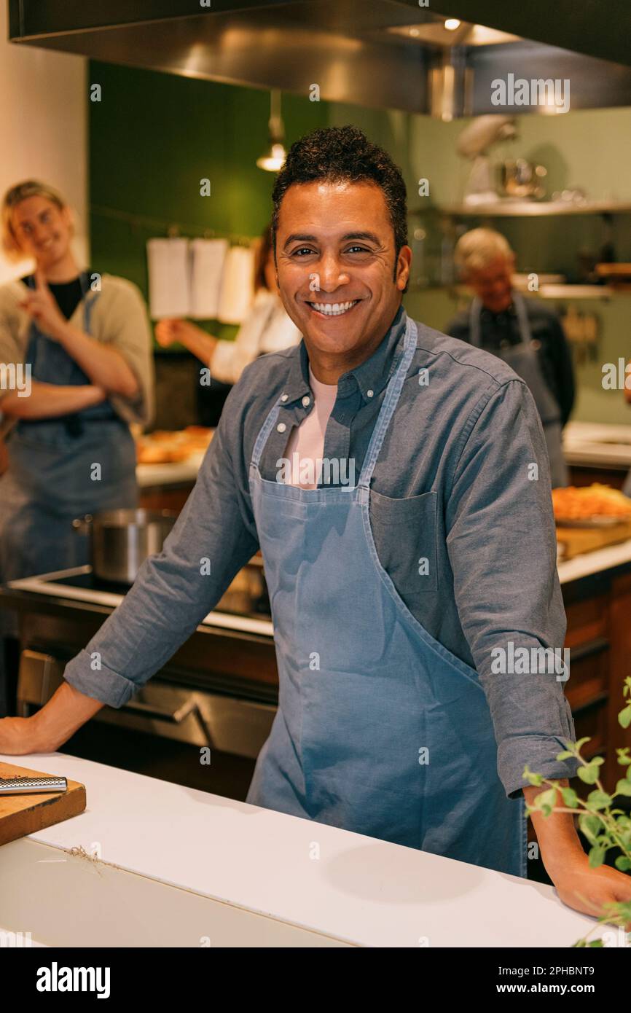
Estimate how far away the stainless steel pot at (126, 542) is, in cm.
263.7
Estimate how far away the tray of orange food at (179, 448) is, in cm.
505.9
